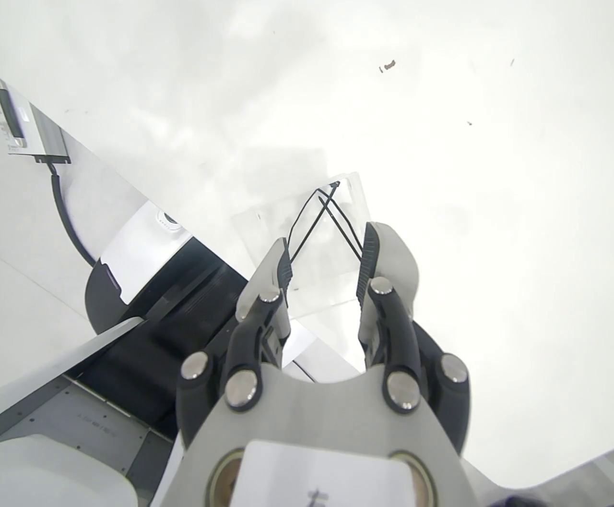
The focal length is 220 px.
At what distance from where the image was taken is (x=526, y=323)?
22.2 centimetres

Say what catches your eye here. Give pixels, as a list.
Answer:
- clear plastic tray [267,225]
- black zip tie [320,214]

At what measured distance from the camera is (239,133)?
0.169 meters

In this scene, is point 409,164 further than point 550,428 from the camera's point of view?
No

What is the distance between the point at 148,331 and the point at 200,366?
572mm

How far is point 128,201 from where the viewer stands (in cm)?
82.3

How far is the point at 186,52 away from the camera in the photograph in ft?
0.507

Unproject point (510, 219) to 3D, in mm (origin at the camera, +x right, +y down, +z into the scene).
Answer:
(164, -16, 190)

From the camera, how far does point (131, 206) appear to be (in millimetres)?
828

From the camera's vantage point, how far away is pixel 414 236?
7.68 inches

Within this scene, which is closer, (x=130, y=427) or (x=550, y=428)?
(x=550, y=428)

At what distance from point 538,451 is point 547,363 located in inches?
6.03

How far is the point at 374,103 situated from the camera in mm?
164

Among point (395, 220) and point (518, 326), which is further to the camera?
point (518, 326)

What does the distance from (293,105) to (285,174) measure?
0.170 ft

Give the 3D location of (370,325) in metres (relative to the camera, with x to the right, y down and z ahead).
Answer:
(0.018, 0.035, 0.083)

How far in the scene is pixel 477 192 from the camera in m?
0.183

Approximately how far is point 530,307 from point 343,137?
24.9 cm
